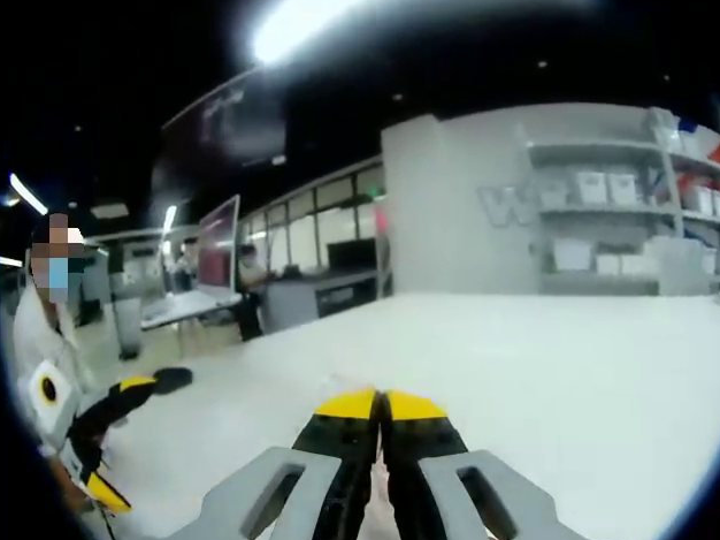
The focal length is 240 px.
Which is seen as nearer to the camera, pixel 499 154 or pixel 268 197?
pixel 499 154

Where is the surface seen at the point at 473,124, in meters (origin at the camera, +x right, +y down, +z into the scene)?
(1.270, -1.688, 2.212)

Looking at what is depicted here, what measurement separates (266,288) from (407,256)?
5.402 feet

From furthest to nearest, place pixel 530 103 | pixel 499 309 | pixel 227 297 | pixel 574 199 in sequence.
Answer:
pixel 530 103
pixel 574 199
pixel 499 309
pixel 227 297

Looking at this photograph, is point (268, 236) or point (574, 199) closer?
point (574, 199)

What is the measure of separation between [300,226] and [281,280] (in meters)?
2.335

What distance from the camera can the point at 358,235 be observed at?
3.848 m

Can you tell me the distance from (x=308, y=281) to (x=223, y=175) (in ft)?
5.899

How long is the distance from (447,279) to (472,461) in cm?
268.3

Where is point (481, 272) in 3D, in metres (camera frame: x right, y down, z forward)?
(1.289, 0.018, 2.363)

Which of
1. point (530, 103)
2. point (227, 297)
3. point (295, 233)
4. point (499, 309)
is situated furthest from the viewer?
point (295, 233)

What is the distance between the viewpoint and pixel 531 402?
0.225 metres

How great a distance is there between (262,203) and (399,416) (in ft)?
19.212

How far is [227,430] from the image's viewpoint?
230mm

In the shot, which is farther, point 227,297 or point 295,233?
point 295,233

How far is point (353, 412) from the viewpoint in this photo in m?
0.084

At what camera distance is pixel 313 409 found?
295 mm

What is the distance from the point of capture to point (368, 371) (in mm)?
409

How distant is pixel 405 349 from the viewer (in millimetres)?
493

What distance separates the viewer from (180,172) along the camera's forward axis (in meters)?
0.559

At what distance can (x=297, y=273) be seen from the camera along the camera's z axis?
2.665m

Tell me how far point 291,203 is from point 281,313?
2.945m

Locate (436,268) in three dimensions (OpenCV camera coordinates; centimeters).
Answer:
(85.2, -1.5, 261.9)
